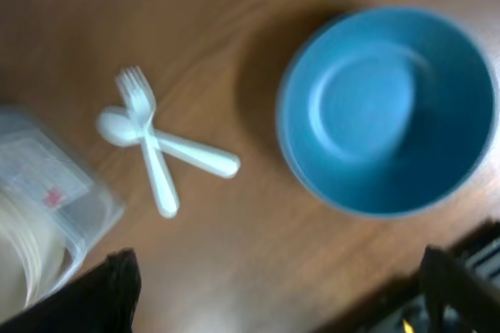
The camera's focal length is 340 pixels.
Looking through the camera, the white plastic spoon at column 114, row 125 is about 14.2 inches away.
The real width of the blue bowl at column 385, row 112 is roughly 7.0 inches.
